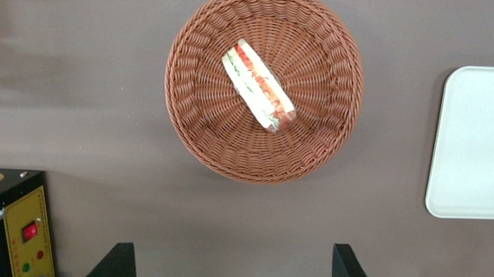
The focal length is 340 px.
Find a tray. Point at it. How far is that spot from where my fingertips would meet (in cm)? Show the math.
Where the fingertips would meet: at (236, 248), depth ≈ 16.3 cm
Tray: at (484, 145), depth ≈ 57.5 cm
Ahead = object depth - fingertip depth = 57.5 - 16.3 = 41.2 cm
Right of the fingertips ≈ 39.7 cm
Down from the fingertips ≈ -4.5 cm
Total distance = √(ahead² + right² + down²) = √(41.2² + 39.7² + (-4.5)²) = 57.4 cm
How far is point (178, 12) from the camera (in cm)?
52.0
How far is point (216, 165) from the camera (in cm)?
52.6
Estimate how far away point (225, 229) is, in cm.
61.3
